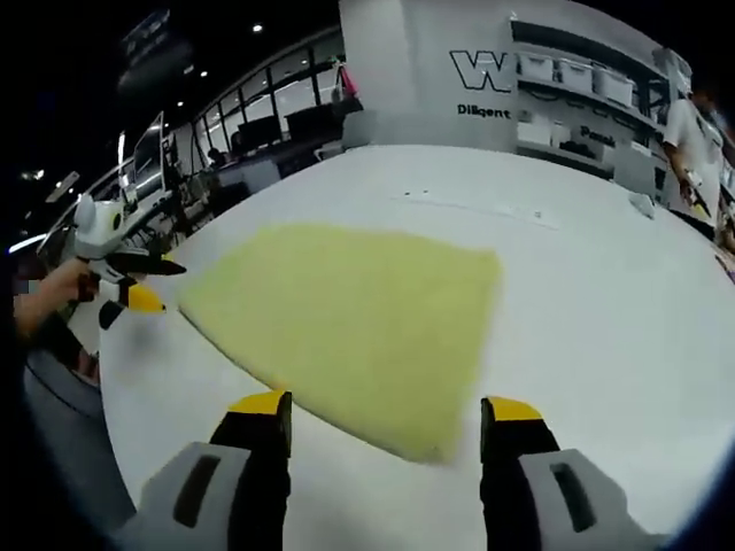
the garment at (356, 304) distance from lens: 0.211 meters
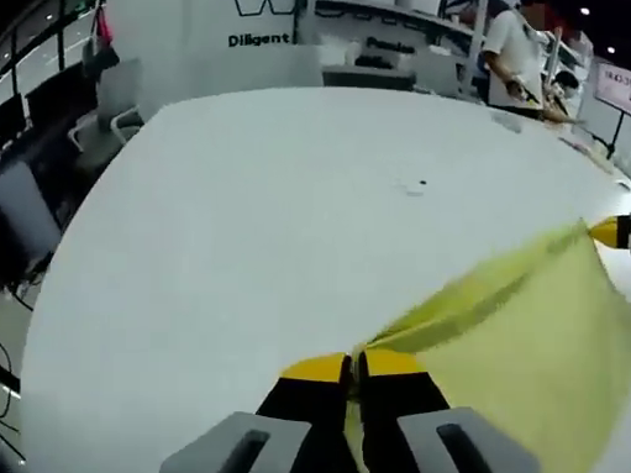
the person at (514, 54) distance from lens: 0.833 meters
